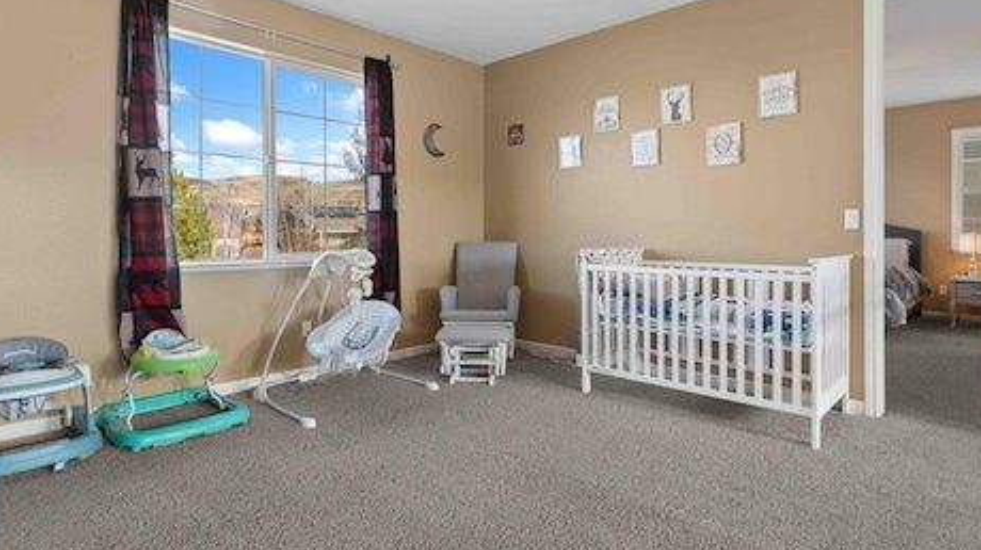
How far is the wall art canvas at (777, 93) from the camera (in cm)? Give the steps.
Edge pixels: (778, 72), (778, 117)
True span ≈ 27.1 cm
Apparent span = 117 − 72 = 45 px
Focal length ≈ 550 px
Depth = focal length × true span ÷ apparent span = 550 × 27.1 ÷ 45 = 331.2 cm
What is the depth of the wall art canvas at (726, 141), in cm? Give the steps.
Edge pixels: (724, 123), (724, 166)
True span ≈ 27.7 cm
Apparent span = 166 − 123 = 43 px
Depth = focal length × true span ÷ apparent span = 550 × 27.7 ÷ 43 = 354.3 cm
